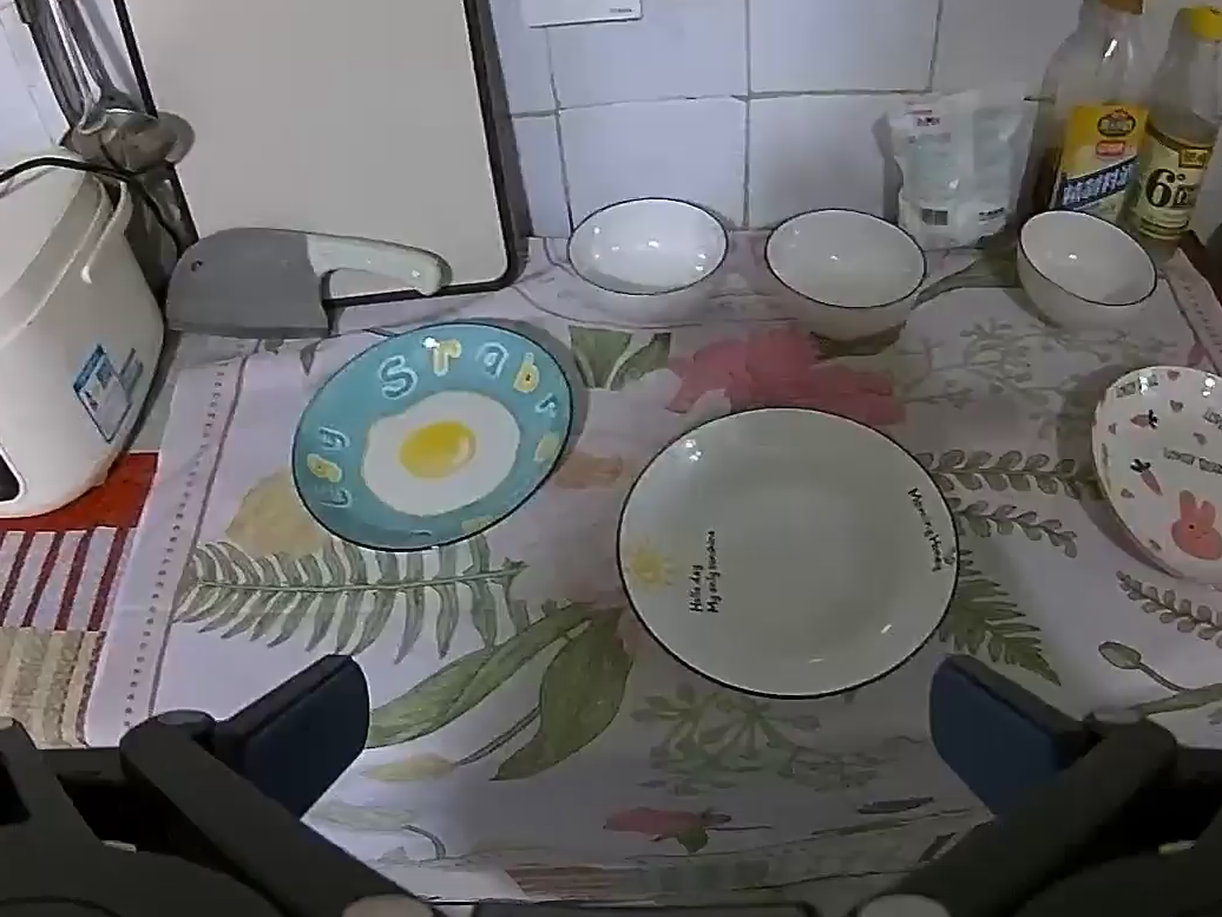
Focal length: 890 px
Question: Please compute the straight-line distance between the small white bowl @ (1085, 270) and the blue plate @ (429, 436).
Options: 13.8 inches | 20.6 inches | 9.3 inches
Answer: 20.6 inches

Question: From this photo, how wide is the blue plate @ (429, 436)?
Options: 7.9 inches | 1.8 inches | 16.2 inches | 3.8 inches
Answer: 7.9 inches

Question: How far does the blue plate @ (429, 436) lie from the point of view of this shot?
Options: 23.5 inches | 7.8 inches | 11.3 inches | 16.3 inches
Answer: 23.5 inches

Question: Tell me the distance between the camera and the small white bowl @ (1085, 270).
Options: 12.8 inches | 25.1 inches
Answer: 25.1 inches

